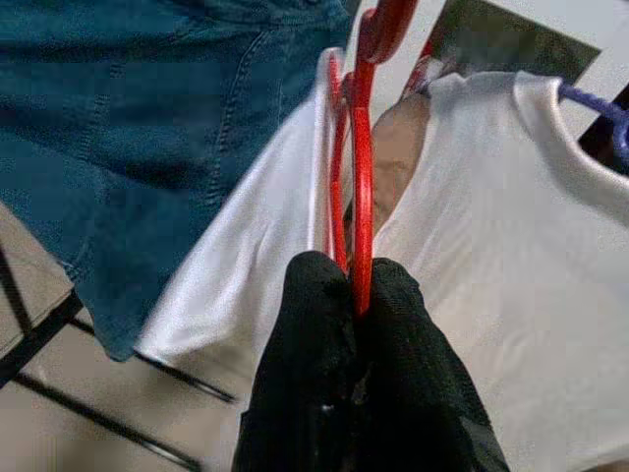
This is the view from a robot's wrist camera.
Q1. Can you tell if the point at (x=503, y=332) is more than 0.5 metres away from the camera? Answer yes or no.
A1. No

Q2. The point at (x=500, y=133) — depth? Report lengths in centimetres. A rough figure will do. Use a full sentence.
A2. The camera sees the point at (x=500, y=133) at a depth of 30 centimetres.

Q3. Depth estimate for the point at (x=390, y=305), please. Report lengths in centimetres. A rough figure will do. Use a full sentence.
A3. Measured from the camera, the point at (x=390, y=305) is 7 centimetres away.

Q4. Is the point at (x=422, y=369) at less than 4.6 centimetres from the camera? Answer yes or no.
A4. No

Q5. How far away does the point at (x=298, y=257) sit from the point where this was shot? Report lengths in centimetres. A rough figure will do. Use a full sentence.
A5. The point at (x=298, y=257) has a depth from the camera of 9 centimetres.

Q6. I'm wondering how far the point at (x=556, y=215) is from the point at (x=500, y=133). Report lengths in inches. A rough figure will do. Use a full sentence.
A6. The segment joining the point at (x=500, y=133) and the point at (x=556, y=215) has a length of 3 inches.

